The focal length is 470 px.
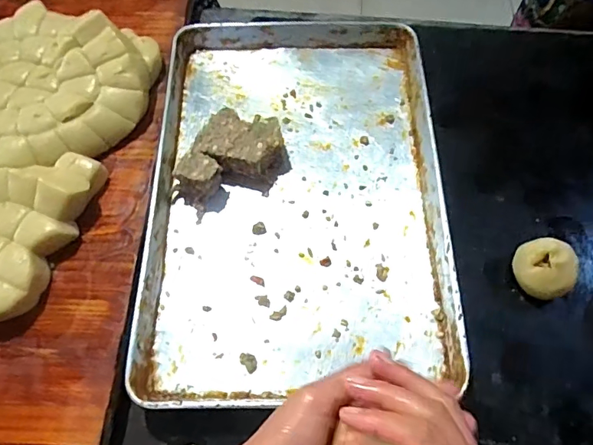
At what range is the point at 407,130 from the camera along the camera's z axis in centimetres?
74.8

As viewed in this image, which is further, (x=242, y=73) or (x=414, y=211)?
(x=242, y=73)

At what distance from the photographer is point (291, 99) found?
0.78m

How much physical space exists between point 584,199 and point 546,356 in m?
0.25

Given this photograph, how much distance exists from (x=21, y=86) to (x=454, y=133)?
2.176ft

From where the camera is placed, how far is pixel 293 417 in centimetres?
28.5

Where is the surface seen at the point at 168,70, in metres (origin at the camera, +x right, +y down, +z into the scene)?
(-0.208, -0.246, 0.760)

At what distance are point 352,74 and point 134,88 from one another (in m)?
0.35

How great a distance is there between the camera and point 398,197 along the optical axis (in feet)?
2.29

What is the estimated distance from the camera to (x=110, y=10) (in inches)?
33.35

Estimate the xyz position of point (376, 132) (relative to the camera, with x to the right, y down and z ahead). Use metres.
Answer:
(0.128, -0.144, 0.750)

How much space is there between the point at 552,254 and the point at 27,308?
669mm

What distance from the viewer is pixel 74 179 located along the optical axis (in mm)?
633

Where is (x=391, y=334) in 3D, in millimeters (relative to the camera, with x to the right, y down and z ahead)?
(123, 146, 610)

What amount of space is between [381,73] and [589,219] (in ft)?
1.28

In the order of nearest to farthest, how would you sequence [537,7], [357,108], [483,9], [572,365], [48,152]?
[572,365] → [48,152] → [357,108] → [537,7] → [483,9]

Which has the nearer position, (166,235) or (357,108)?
(166,235)

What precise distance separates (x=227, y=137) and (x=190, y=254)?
17.6 cm

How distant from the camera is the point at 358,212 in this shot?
2.260ft

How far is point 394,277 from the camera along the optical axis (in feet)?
2.11

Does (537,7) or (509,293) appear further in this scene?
(537,7)

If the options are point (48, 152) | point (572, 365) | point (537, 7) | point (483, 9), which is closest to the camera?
point (572, 365)

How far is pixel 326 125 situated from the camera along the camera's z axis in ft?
2.48
